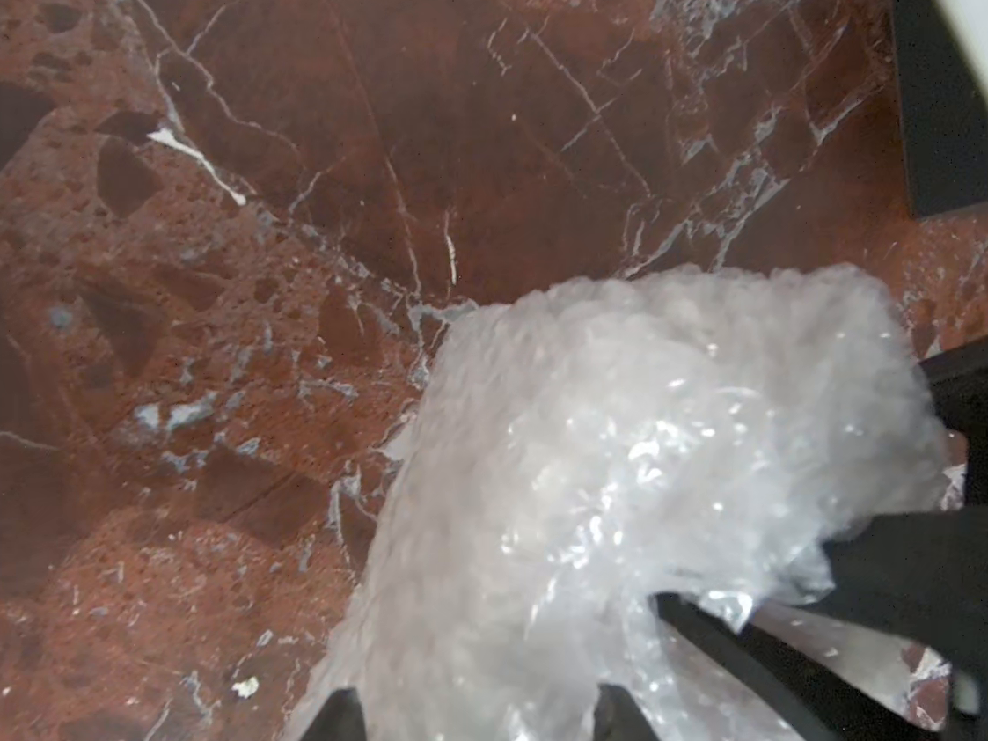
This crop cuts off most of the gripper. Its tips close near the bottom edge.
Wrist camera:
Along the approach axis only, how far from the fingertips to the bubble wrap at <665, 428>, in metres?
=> 0.04 m.
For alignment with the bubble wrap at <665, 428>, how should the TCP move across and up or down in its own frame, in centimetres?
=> Right by 4 cm and up by 3 cm.
